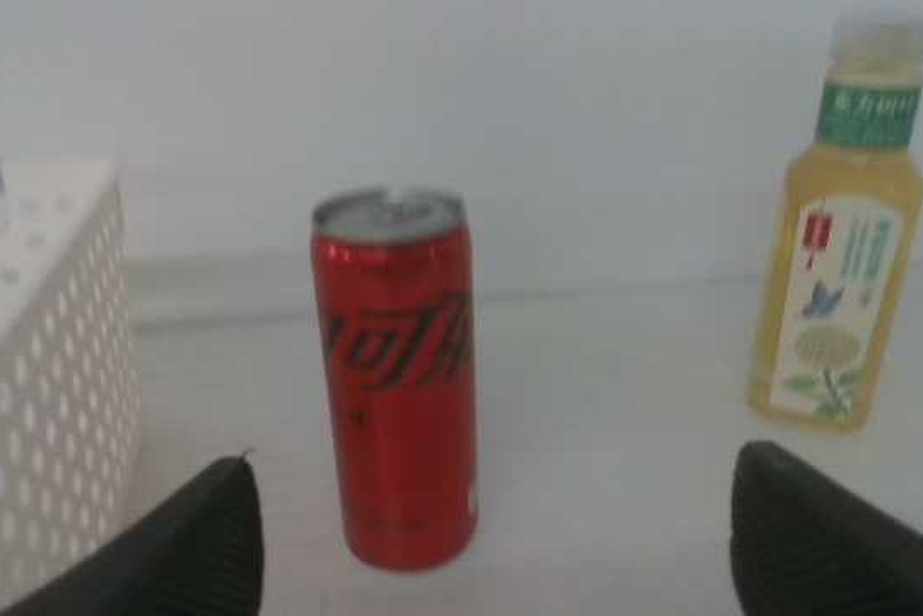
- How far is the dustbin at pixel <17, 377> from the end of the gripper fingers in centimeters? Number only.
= 17.5
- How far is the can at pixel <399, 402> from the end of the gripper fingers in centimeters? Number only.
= 14.9
